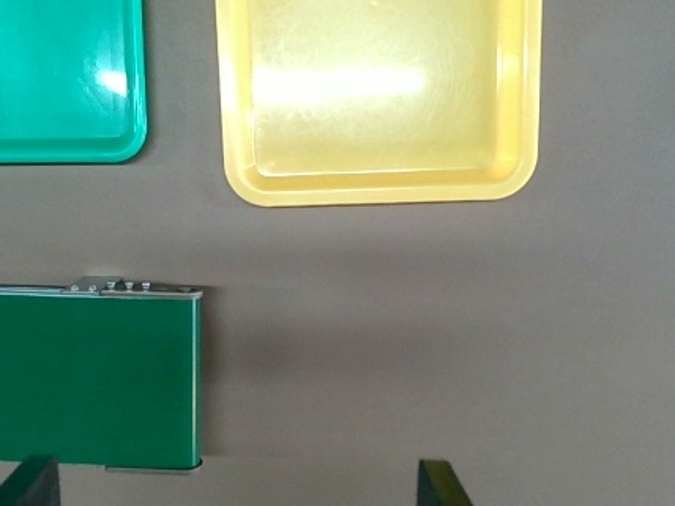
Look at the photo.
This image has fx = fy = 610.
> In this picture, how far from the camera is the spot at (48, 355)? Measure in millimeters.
About 490 mm.
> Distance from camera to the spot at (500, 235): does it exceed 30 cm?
yep
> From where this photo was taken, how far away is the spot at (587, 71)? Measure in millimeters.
Roughly 543 mm.
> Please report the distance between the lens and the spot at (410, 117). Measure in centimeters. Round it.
It's roughly 54 cm from the lens.
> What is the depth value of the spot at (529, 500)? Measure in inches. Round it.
That's 24 in.
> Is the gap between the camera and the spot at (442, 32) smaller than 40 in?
yep
